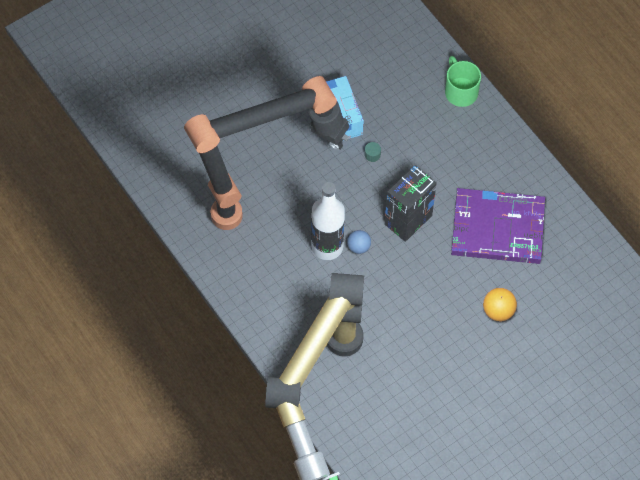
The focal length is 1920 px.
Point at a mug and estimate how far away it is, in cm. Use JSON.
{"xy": [462, 82], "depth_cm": 479.7}
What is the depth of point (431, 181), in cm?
448.1
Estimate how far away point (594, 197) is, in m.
5.41
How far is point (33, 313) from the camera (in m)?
5.25
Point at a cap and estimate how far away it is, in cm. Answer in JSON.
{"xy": [372, 151], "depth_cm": 468.1}
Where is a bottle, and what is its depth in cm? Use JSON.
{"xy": [328, 224], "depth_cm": 441.6}
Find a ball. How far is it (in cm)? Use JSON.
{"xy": [359, 241], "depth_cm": 454.7}
